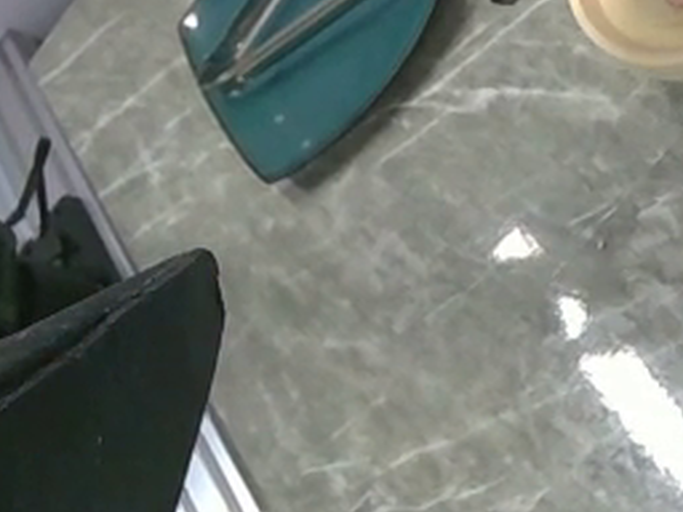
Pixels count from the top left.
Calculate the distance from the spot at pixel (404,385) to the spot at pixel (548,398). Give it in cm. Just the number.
9.4
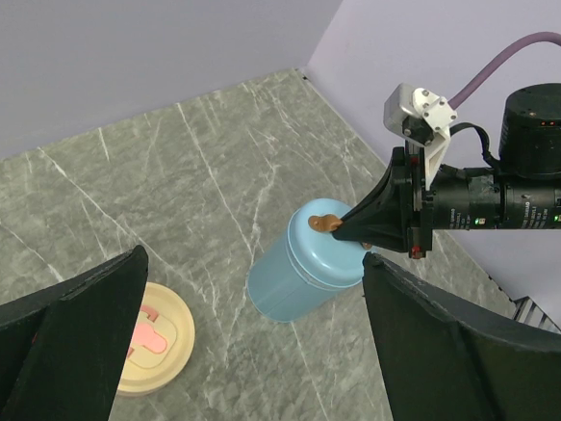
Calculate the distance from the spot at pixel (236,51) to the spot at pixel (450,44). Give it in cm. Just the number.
39.0
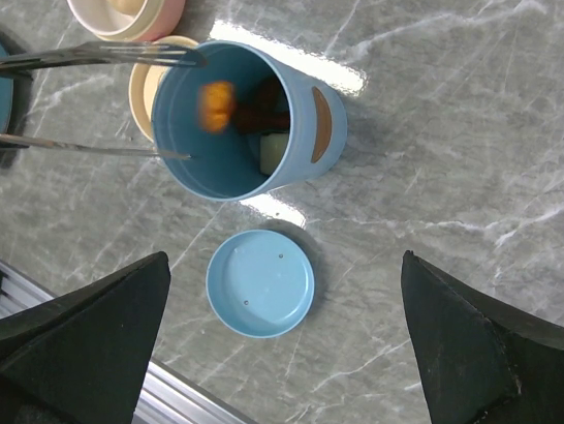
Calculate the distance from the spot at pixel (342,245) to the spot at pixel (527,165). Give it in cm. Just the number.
18.3
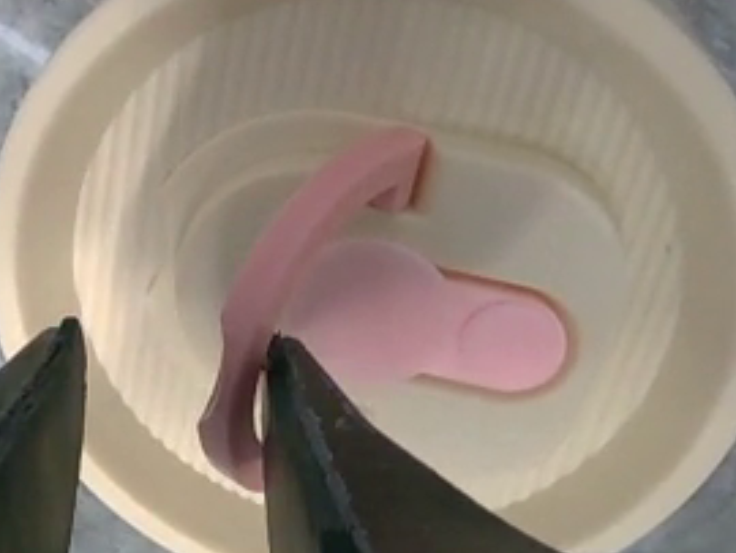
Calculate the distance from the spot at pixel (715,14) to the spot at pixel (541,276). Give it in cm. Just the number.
7.7
